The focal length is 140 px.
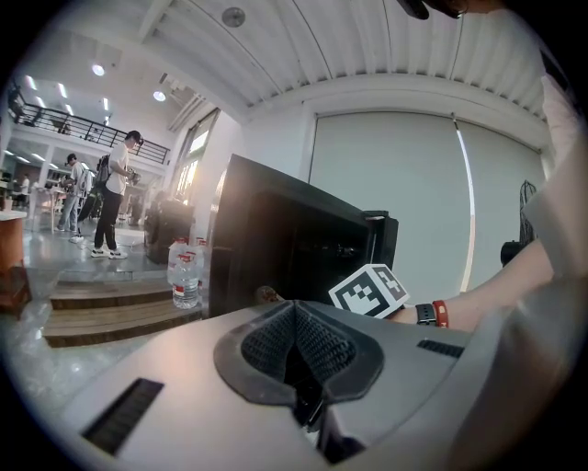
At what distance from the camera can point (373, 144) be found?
1.333 meters

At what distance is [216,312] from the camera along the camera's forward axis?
0.501ft

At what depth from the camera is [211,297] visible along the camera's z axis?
0.147 metres

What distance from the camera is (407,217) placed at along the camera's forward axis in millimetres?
1152

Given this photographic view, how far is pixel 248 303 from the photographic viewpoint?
494mm

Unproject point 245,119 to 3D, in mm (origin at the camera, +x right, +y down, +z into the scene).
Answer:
(-808, -1964, 1934)

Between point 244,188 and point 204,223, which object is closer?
point 244,188

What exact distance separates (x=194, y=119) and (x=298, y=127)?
5.651 meters

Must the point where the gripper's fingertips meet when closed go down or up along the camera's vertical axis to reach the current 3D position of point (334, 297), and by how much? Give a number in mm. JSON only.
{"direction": "down", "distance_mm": 32}

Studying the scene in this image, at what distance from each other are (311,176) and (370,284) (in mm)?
1679

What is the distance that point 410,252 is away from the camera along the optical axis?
111.6 cm

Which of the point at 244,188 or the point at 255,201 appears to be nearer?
the point at 244,188

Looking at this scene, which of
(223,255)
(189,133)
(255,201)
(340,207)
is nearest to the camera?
(223,255)

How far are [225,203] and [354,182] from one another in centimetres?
155.7

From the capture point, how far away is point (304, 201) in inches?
8.55

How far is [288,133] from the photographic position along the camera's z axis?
1.567m

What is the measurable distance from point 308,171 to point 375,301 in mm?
1689

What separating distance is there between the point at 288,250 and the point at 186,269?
1181mm

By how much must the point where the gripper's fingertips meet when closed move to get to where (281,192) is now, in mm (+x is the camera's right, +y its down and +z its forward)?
(-24, -111, 81)

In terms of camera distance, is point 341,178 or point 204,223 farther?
point 204,223

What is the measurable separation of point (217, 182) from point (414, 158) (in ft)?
9.261

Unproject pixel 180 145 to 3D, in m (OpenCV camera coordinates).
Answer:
(-4.719, -3.683, 4.333)

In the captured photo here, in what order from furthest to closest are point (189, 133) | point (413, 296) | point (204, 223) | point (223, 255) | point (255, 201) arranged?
1. point (189, 133)
2. point (204, 223)
3. point (413, 296)
4. point (255, 201)
5. point (223, 255)

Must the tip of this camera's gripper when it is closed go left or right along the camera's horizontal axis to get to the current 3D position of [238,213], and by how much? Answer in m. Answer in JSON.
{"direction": "left", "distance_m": 0.072}

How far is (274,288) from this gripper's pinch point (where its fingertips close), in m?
0.489

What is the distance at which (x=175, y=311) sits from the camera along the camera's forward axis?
991 millimetres

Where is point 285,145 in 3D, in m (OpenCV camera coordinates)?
(-0.094, -1.089, 1.567)
